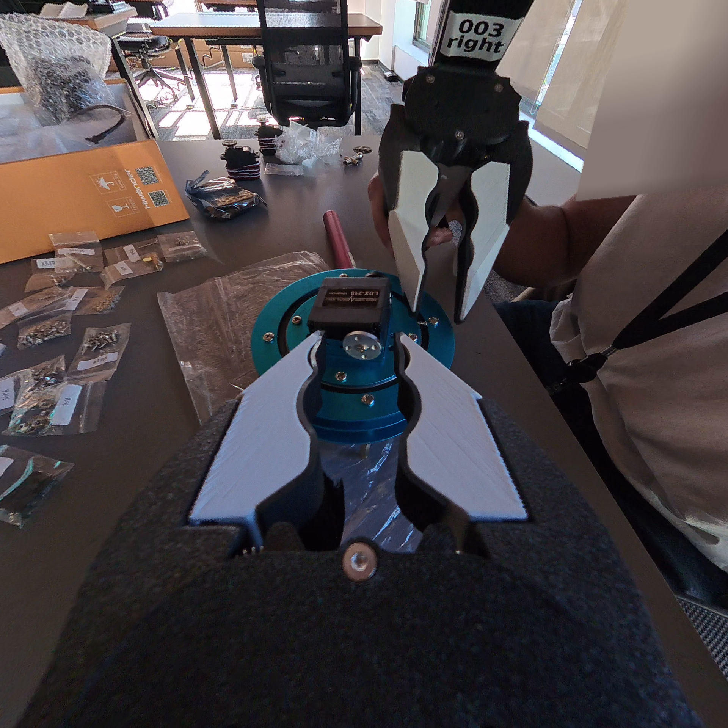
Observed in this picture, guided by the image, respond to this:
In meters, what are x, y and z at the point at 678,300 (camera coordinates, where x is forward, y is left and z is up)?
(0.273, -0.281, 0.057)

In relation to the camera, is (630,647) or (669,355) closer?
(630,647)

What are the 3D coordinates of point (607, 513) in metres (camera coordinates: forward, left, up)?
(0.193, -0.154, -0.095)

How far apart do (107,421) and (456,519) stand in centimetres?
26.1

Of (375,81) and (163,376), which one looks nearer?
(163,376)

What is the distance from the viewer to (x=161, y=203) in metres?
0.365

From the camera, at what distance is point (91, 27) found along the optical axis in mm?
1561

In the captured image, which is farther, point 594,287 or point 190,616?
point 594,287

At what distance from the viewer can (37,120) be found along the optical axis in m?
0.435

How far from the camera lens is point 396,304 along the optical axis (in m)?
0.199

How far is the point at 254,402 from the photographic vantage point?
92 mm

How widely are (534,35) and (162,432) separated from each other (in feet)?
10.325

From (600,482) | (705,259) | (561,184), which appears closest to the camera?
(600,482)

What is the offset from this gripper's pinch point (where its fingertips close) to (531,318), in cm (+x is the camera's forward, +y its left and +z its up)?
(35.5, -27.8, 6.2)

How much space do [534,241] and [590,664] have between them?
0.404 meters

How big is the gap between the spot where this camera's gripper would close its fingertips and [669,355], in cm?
32.4

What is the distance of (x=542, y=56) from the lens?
6.518 feet

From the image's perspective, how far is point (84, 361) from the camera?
25.5 cm

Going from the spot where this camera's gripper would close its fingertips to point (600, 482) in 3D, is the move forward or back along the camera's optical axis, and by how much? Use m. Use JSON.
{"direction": "forward", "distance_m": 0.052}

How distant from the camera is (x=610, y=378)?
13.88 inches

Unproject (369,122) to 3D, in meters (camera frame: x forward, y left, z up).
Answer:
(3.086, -0.052, 2.438)

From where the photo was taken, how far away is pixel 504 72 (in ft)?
7.967

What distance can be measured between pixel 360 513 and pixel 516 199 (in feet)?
0.705

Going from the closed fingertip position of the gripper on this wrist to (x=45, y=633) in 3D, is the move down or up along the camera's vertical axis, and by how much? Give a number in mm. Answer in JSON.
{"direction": "down", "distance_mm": 150}

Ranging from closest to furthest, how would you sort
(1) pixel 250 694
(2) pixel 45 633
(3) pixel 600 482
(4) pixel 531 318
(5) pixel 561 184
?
1. (1) pixel 250 694
2. (2) pixel 45 633
3. (3) pixel 600 482
4. (4) pixel 531 318
5. (5) pixel 561 184

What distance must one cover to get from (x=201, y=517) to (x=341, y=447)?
0.157 metres

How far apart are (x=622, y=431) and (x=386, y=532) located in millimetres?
328
